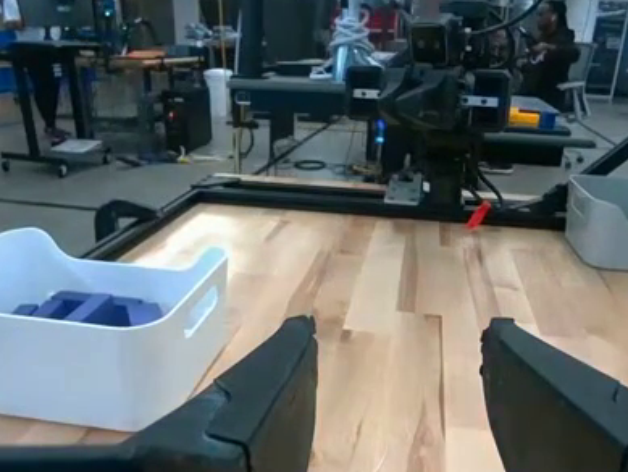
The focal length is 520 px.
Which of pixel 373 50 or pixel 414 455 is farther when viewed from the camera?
pixel 373 50

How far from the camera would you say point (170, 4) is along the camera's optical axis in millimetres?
4768

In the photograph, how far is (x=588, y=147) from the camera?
106.6 cm

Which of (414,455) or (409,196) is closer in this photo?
(414,455)

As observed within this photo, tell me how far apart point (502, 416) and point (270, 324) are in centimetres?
38.9

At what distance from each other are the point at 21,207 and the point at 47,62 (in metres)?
1.62

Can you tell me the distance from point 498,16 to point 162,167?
426.8 cm

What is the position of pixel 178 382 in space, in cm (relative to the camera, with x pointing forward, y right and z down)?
(34.9, -8.9, 9.6)

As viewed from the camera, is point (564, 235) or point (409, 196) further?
point (409, 196)

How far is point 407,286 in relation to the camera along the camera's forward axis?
54.0 centimetres

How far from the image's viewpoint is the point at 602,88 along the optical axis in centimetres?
438.8

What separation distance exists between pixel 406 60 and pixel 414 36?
0.101ft

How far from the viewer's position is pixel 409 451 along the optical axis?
1.051ft

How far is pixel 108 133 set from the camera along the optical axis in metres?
5.00

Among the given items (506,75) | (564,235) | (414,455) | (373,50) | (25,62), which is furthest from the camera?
(25,62)

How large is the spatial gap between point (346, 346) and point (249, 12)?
0.95 metres

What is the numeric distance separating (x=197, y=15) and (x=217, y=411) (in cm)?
524.8

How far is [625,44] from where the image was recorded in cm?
423.6

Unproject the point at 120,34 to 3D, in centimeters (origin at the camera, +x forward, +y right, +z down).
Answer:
(464.5, -165.6, -172.5)

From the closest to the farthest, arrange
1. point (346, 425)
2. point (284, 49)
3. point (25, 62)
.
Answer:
1. point (346, 425)
2. point (284, 49)
3. point (25, 62)

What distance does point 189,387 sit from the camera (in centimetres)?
36.9

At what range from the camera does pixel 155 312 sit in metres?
0.44

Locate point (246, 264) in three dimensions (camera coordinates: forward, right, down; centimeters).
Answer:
(59.2, -7.5, 3.2)
